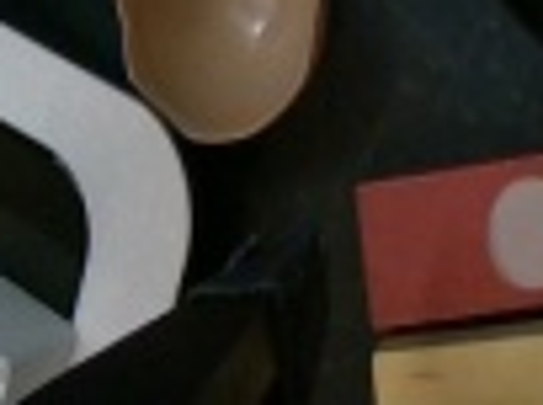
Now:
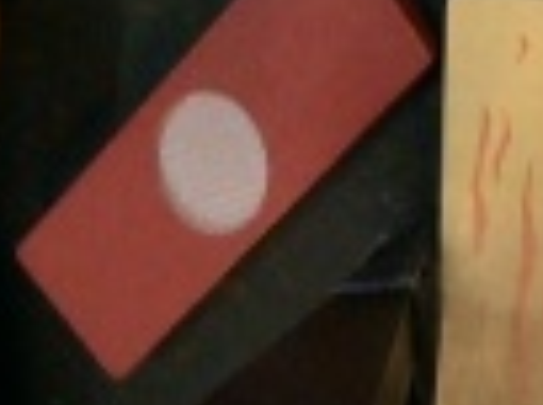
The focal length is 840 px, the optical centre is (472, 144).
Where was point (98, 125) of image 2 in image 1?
[346, 157]
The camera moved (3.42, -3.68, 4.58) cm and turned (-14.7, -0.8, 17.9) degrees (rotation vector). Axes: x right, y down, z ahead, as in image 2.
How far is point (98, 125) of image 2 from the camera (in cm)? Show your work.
Same point in image 1: (346, 157)
Lens distortion: small
Without the rotation = (346, 157) rotated by (14.7, 0.8, -17.9) degrees = (331, -21)
Parallax in x = 331 - 98 = 233 px
Pixels from centre = 331 - 472 = -141 px
Depth = (focal length · move right - pixels from centre · move ahead) / parallax = (840 · 3.42 - (-141) · 4.58) / 233 = (2872.8 - (-645.78)) / 233 = 3518.58 / 233 = 15.1 cm
